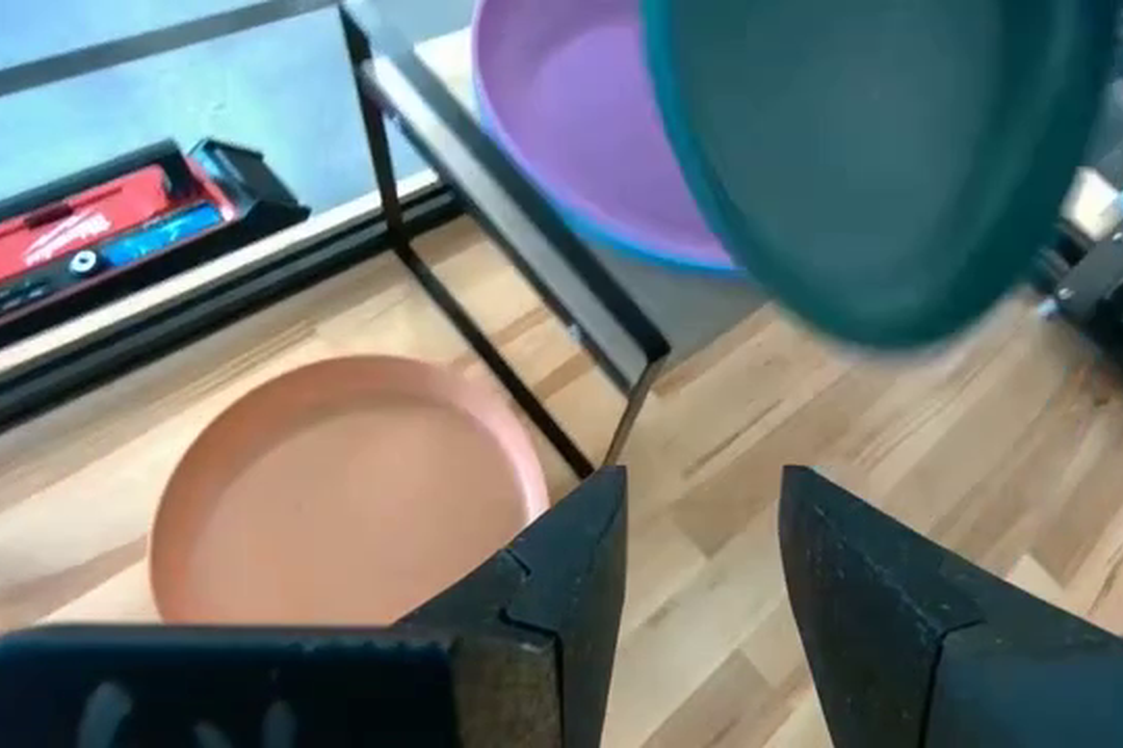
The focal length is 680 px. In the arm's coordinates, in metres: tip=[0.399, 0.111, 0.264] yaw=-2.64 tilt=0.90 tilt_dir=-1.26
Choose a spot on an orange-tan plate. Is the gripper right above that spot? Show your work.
Orange-tan plate: pixel (352, 487)
Spot straight below the gripper: (546, 682)
Offset right in the picture ≈ -0.111 m
Offset up in the picture ≈ 0.093 m
Picture right, in the arm's axes = (cos(yaw), sin(yaw)) = (cos(-2.64), sin(-2.64)) = (-0.877, -0.481)
Picture up, in the arm's axes = (-sin(yaw), cos(yaw)) = (0.481, -0.877)
Move = offset right × picture right + offset up × picture up = -0.111 × (-0.877, -0.481) + 0.093 × (0.481, -0.877) = (0.142, -0.028) m
New position = tip + move = (0.399, 0.111) + (0.142, -0.028) = (0.541, 0.083) m
Length of the move = √(0.142² + (-0.028)²) = 0.145 m
Lined up (within 0.02 m)? 0.145 ≥ 0.02, so no
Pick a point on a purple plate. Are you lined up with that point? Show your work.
Purple plate: pixel (570, 115)
Spot straight below the gripper: (546, 682)
Offset right in the picture ≈ -0.024 m (measured in the arm's xy plane; from this camera angle, the point appears right of the landing spot)
Offset up in the picture ≈ 0.202 m
Picture right, in the arm's axes = (cos(yaw), sin(yaw)) = (cos(-2.64), sin(-2.64)) = (-0.877, -0.481)
Picture up, in the arm's axes = (-sin(yaw), cos(yaw)) = (0.481, -0.877)
Move = offset right × picture right + offset up × picture up = -0.024 × (-0.877, -0.481) + 0.202 × (0.481, -0.877) = (0.118, -0.166) m
New position = tip + move = (0.399, 0.111) + (0.118, -0.166) = (0.517, -0.055) m
Length of the move = √(0.118² + (-0.166)²) = 0.204 m
Lined up (within 0.02 m)? 0.204 ≥ 0.02, so no
